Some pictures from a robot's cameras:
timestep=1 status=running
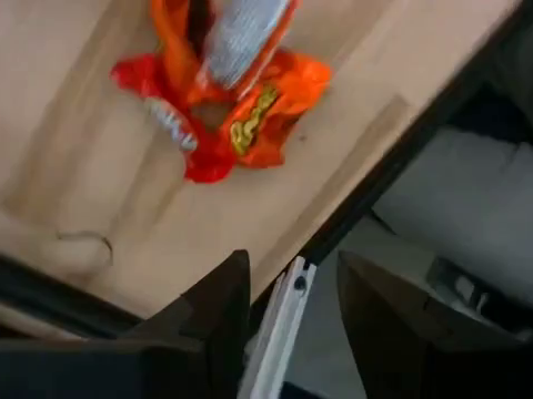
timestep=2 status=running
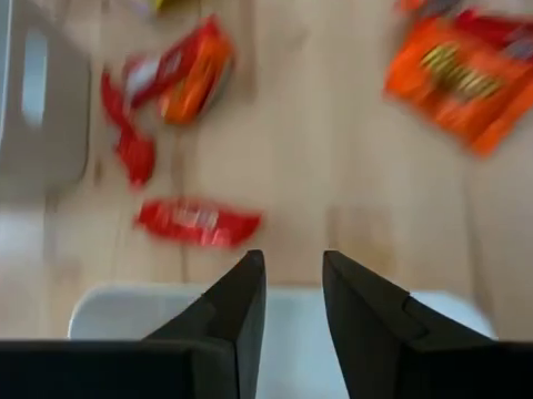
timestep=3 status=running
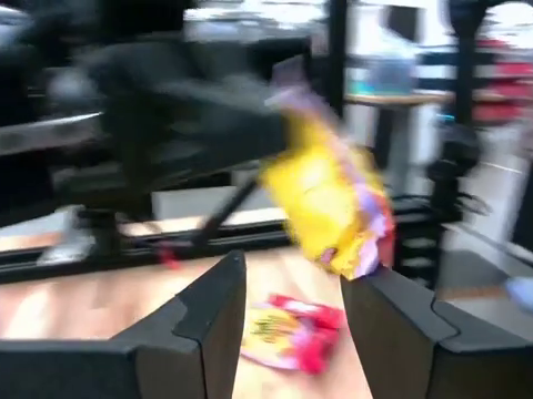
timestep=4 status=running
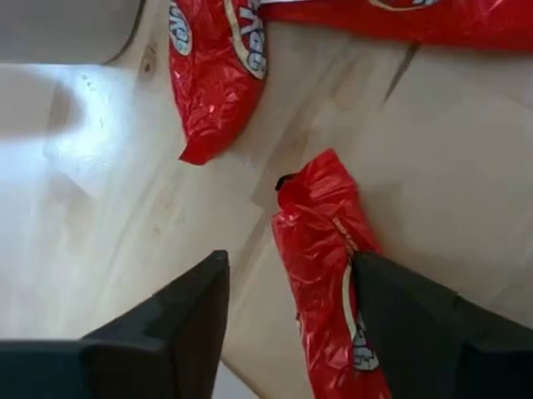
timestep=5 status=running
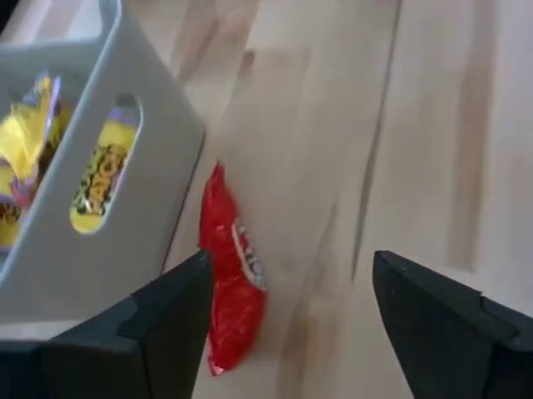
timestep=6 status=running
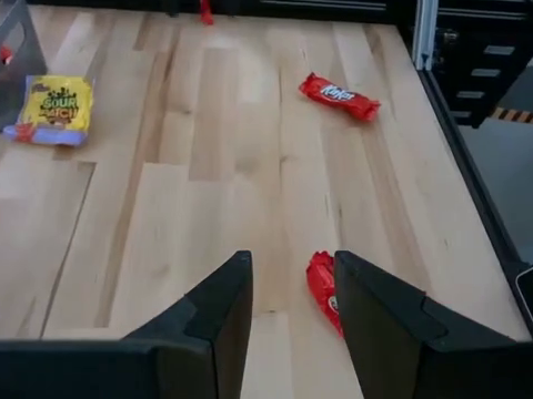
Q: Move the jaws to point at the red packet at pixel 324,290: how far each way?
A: 3.5 cm to the right / 9.5 cm down
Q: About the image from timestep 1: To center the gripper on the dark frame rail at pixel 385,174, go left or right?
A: Right
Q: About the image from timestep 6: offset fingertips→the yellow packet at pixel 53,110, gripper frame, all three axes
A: 21.8 cm to the left / 2.1 cm up / 26.8 cm forward
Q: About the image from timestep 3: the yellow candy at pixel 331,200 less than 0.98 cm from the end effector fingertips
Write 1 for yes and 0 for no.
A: 0
